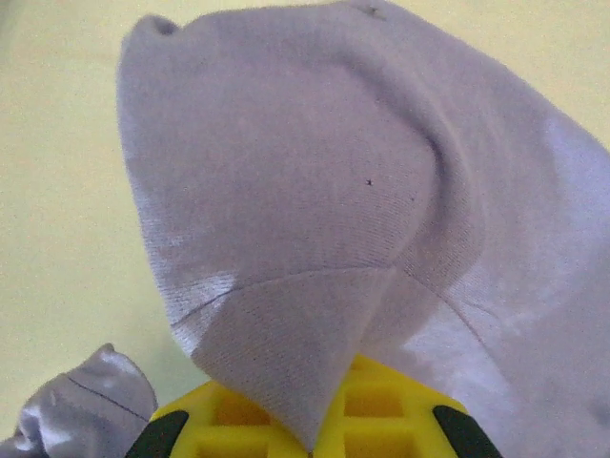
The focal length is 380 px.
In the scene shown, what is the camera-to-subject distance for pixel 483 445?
0.054 metres

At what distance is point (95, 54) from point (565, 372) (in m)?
0.300

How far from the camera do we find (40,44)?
0.222 meters

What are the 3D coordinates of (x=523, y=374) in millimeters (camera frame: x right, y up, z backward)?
(97, -65, -165)

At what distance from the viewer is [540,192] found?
0.161 metres

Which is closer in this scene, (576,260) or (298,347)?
(298,347)

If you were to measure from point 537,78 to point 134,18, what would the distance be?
23.2 centimetres

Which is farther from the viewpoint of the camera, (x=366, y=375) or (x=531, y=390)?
(x=531, y=390)

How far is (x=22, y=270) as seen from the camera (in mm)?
213

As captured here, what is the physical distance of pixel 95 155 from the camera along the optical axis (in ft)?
0.706

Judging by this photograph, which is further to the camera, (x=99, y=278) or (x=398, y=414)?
(x=99, y=278)

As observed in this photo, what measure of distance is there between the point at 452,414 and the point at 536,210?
12.9cm

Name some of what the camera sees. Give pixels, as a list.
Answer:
- t-shirt (315, 191)

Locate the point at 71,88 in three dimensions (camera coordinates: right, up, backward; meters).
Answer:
(-0.138, 0.083, -0.219)

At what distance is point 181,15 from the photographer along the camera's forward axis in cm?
21.7

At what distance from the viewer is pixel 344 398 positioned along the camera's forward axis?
0.229ft

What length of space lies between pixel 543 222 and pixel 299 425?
0.495 ft

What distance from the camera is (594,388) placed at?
0.560 ft
